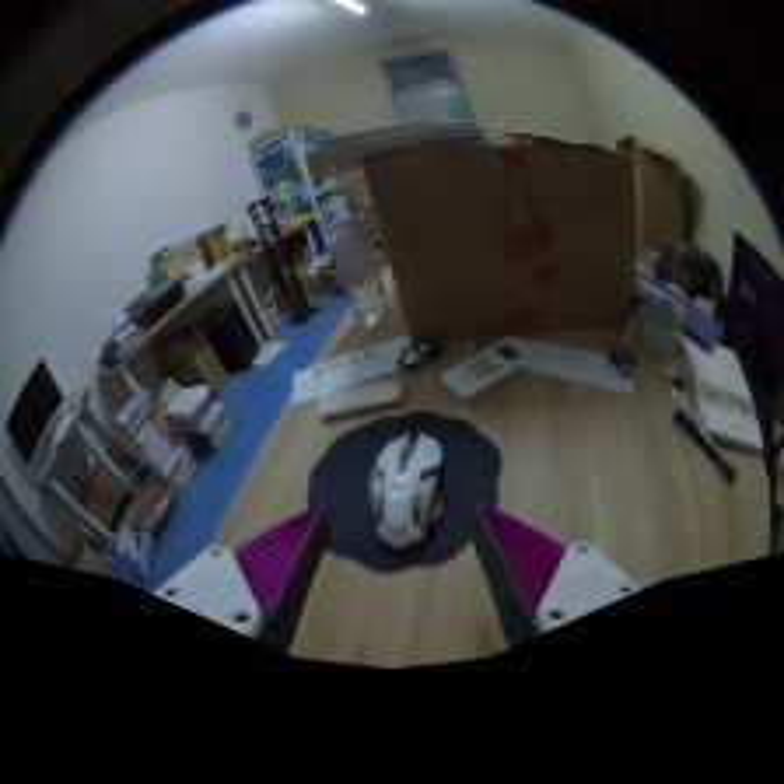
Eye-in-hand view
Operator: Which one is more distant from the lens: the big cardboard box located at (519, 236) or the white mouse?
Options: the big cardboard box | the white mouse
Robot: the big cardboard box
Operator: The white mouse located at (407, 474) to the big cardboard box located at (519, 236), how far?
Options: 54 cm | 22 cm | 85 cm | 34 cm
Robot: 34 cm
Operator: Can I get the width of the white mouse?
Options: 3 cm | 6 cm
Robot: 6 cm
